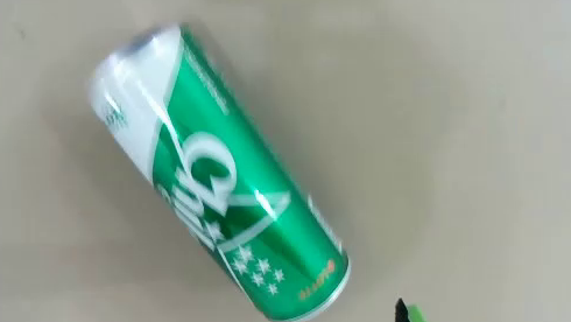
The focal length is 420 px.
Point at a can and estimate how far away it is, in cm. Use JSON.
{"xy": [218, 189], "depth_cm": 15.8}
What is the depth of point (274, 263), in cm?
17.1
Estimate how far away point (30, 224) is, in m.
0.205
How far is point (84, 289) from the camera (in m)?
0.222
